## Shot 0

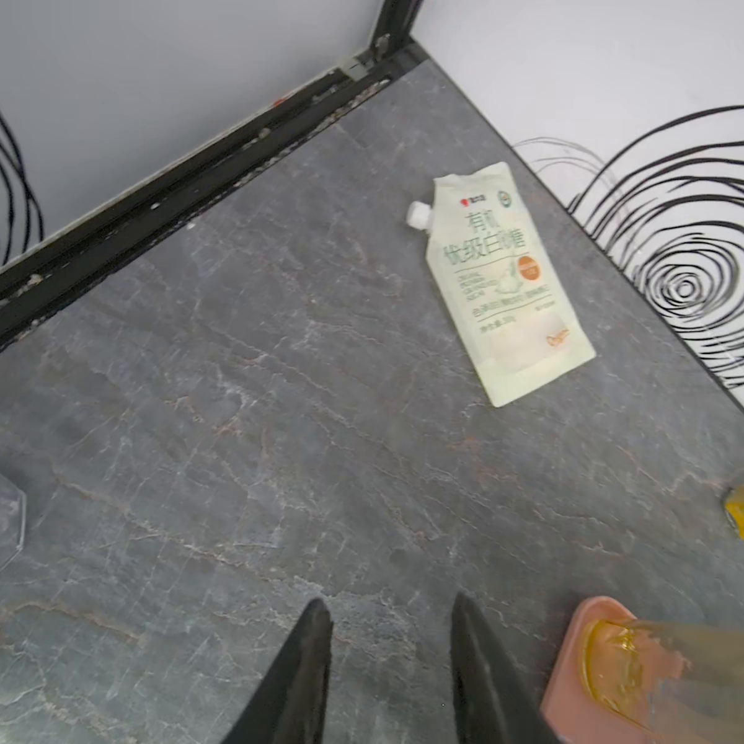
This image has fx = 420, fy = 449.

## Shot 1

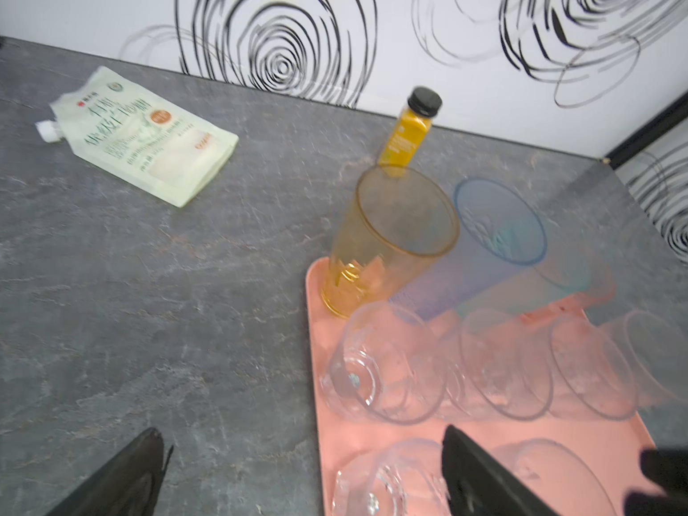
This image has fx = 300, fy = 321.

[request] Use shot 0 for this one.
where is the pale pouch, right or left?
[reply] right
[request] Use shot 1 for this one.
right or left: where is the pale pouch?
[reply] left
